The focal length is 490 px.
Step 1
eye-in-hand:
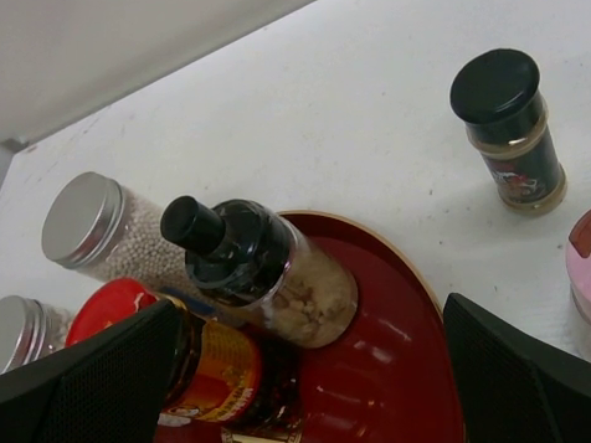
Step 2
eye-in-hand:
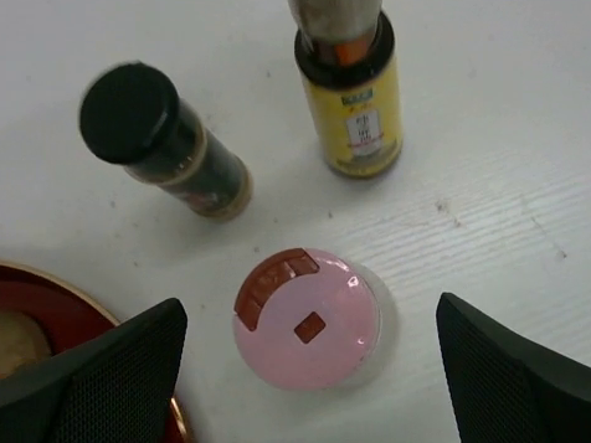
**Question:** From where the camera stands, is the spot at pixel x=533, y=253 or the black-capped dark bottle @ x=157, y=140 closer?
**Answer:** the black-capped dark bottle @ x=157, y=140

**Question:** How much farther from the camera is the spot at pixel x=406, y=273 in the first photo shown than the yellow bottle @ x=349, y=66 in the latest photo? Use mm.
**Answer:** 134 mm

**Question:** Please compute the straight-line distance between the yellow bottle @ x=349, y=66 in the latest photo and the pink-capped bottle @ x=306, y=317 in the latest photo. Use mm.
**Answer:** 88 mm

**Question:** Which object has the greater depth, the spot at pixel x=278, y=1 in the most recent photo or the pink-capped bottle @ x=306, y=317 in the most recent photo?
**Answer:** the spot at pixel x=278, y=1 in the most recent photo

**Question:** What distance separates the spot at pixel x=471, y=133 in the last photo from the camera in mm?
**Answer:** 269 mm

